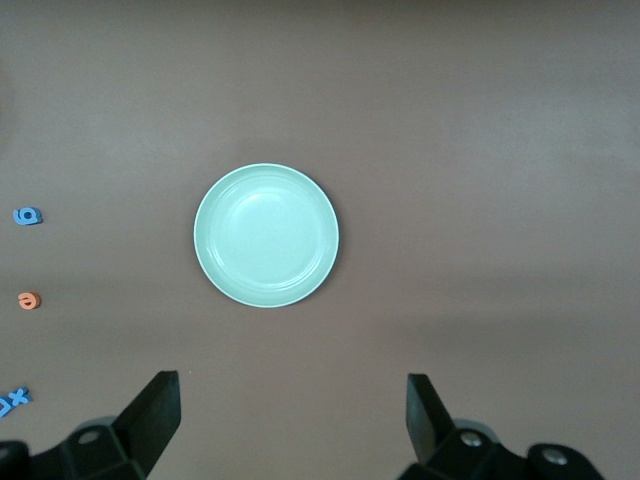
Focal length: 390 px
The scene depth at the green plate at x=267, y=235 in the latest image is 54.7 centimetres.
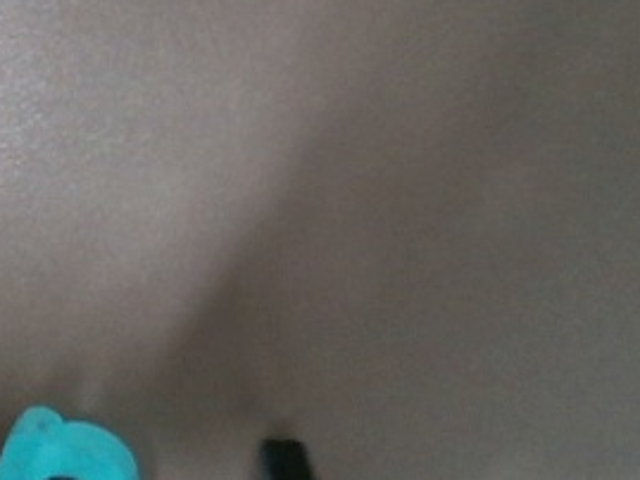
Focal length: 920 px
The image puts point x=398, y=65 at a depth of 14.4 centimetres.
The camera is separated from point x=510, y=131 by 14.8 centimetres.
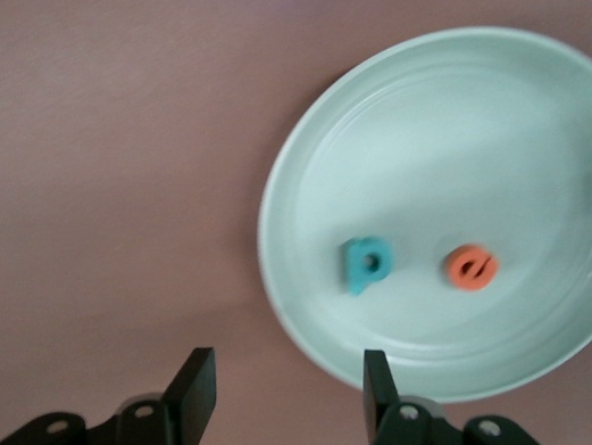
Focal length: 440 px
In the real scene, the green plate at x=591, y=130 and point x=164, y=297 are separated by 24.5 centimetres, point to point.
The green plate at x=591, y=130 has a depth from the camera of 20.6 centimetres.
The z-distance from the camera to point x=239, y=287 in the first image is 54.9 centimetres.
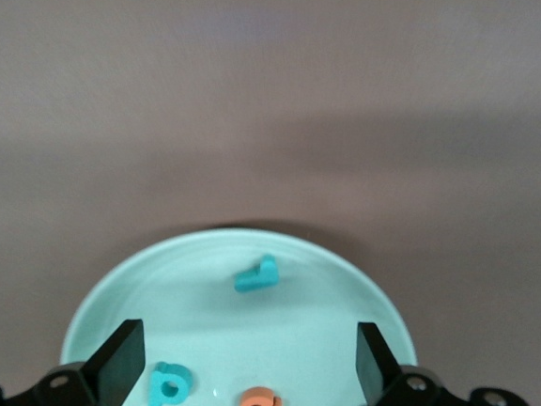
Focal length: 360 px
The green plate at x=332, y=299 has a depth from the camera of 21.1 centimetres.
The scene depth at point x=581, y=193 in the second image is 15.2 centimetres.
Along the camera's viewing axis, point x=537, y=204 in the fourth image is 19.9 centimetres out.
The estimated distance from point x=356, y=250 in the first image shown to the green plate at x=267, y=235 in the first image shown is 12.8 centimetres.
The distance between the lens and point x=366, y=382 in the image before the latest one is 14.4 centimetres.
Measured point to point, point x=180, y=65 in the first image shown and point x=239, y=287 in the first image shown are 31.6 centimetres apart.
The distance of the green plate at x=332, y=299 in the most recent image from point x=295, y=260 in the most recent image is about 3.3 centimetres.
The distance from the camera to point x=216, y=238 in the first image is 54.5 centimetres.
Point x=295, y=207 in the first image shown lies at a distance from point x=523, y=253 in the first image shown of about 33.0 centimetres.
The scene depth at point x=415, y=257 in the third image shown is 24.2 centimetres.
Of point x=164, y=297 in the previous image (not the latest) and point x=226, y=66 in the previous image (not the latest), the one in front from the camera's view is point x=226, y=66 in the previous image (not the latest).
